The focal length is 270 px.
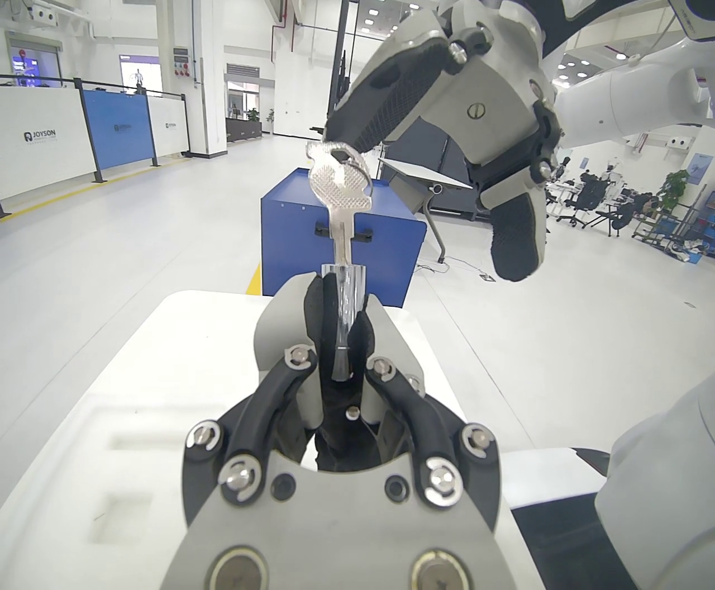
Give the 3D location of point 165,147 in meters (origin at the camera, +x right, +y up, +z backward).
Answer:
(-3.166, 2.717, -4.593)

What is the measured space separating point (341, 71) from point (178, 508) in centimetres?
267.2

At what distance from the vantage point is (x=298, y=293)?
0.11 metres

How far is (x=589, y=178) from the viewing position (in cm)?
481.3

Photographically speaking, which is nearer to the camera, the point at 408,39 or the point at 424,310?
the point at 408,39

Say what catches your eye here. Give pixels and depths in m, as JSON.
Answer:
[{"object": "silver key", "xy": [338, 190], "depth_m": 0.117}, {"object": "blue cabinet", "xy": [392, 246], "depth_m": 0.683}, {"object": "lock", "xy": [346, 297], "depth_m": 0.112}]

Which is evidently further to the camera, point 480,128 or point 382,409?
point 480,128

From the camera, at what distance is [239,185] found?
3.94 metres

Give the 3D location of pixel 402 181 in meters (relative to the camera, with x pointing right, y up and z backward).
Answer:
(0.658, 1.284, -2.889)

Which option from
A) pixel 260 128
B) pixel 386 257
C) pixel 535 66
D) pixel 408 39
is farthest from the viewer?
pixel 260 128

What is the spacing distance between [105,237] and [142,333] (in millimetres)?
2287

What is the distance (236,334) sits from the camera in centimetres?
53.4

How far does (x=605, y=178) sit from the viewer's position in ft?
15.63

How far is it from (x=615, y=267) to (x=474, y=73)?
16.408 ft

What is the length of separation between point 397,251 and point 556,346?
177.0 centimetres

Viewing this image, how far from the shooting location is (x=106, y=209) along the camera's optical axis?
8.417 ft

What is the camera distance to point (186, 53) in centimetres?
426.3

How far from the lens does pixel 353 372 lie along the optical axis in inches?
4.28
